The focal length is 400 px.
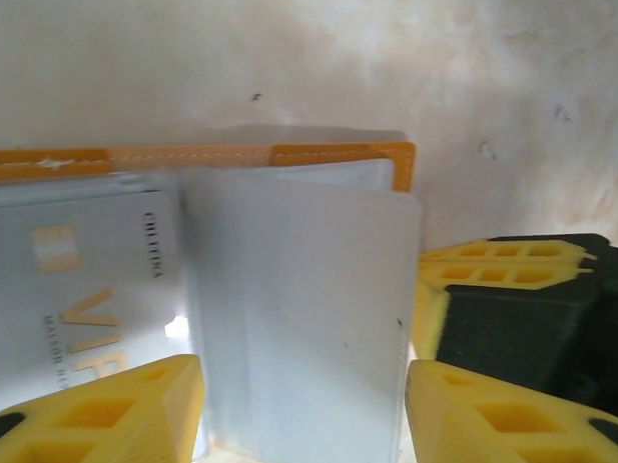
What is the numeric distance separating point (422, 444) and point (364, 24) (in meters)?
0.12

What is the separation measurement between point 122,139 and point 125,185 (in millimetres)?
13

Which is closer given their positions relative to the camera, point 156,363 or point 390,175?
point 156,363

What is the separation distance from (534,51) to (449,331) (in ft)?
0.41

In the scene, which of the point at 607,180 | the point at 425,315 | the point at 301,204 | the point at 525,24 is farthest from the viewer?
the point at 607,180

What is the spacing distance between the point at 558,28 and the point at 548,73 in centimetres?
1.8

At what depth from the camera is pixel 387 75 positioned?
0.13 m

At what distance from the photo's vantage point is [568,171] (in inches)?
8.02

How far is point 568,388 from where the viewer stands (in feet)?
0.37

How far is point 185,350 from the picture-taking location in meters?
0.11

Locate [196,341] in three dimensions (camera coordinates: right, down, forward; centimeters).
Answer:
(-3.3, 3.2, 11.5)

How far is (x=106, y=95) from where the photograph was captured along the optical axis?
9.6cm

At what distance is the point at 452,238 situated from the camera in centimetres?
17.4

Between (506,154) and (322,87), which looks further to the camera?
(506,154)

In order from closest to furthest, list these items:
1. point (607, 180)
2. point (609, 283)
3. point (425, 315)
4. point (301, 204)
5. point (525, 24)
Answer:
1. point (301, 204)
2. point (609, 283)
3. point (425, 315)
4. point (525, 24)
5. point (607, 180)

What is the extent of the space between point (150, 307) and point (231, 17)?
8.2cm

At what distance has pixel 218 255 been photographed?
0.10m

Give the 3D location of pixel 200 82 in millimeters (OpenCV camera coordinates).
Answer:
(-29, -40, 106)

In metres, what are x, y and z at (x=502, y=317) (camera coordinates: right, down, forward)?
(0.055, 0.024, 0.112)

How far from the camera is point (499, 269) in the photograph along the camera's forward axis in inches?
5.11

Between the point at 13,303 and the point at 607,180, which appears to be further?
the point at 607,180

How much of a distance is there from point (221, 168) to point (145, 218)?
23mm

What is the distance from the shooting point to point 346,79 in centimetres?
12.7
